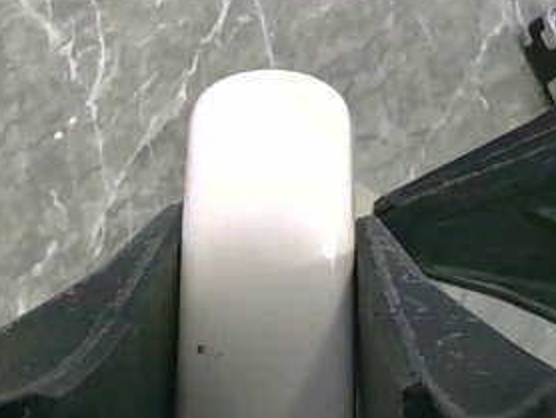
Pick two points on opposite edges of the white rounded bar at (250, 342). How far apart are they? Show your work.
Physical size ≈ 2.6 cm
Opposite edges: (181, 342), (351, 342)
Size in pixels = 351 - 181 = 170 px
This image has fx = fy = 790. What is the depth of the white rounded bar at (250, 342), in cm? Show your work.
Distance = focal length * physical size / size in pixels = 790 * 2.6 / 170 = 12.1 cm
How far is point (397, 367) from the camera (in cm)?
8.3
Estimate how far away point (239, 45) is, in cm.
44.6
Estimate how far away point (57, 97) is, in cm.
38.3
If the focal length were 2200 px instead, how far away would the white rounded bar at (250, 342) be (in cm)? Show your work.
Distance = focal length * physical size / size in pixels = 2200 * 2.6 / 170 = 33.6 cm
